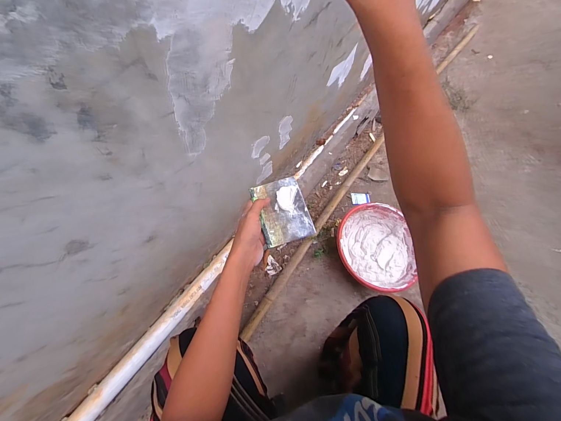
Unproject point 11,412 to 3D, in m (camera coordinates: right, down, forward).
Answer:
(-0.414, 0.311, 0.408)

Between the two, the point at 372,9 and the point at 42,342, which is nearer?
the point at 372,9

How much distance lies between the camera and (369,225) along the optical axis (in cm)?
86.8

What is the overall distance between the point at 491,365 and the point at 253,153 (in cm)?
48.7

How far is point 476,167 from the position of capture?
42.20 inches

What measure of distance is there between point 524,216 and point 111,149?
122.5 cm

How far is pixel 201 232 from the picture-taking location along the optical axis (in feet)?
1.95

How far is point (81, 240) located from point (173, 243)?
0.20 meters

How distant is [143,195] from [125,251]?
105 millimetres

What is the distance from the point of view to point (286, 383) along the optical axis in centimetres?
67.6

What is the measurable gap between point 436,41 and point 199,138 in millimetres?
1452

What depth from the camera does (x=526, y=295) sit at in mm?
847

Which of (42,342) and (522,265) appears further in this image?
(522,265)

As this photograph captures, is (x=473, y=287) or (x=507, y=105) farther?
(x=507, y=105)

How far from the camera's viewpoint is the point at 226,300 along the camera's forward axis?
382 millimetres

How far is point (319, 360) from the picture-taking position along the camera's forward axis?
0.70 meters

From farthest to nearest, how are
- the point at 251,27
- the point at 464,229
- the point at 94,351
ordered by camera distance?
1. the point at 94,351
2. the point at 251,27
3. the point at 464,229

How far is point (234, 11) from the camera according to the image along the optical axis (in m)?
0.30

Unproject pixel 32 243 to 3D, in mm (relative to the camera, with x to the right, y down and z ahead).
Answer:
(-248, 33, 265)

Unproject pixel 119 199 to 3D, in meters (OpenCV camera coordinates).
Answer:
(-0.201, -0.014, 0.331)

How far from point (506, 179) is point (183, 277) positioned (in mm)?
1190

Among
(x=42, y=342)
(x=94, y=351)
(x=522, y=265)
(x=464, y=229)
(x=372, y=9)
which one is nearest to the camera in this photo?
(x=372, y=9)

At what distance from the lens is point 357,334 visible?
1.536 feet
